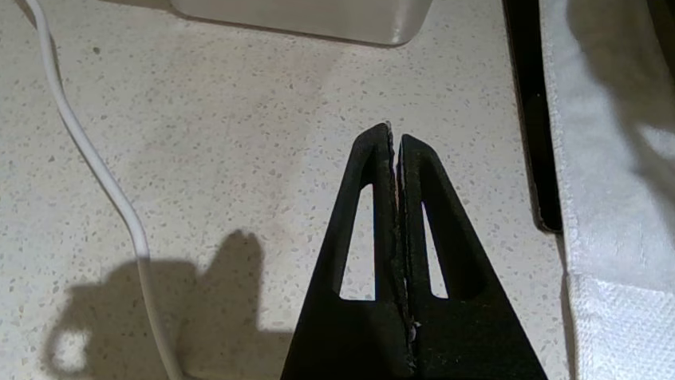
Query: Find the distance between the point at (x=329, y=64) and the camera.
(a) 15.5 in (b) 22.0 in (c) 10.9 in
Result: a
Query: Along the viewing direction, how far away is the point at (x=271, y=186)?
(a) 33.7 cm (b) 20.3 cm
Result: a
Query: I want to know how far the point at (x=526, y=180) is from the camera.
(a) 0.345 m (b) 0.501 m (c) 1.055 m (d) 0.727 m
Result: a
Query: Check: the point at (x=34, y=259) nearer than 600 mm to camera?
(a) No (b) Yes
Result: b
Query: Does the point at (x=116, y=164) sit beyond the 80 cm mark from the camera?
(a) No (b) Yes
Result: a
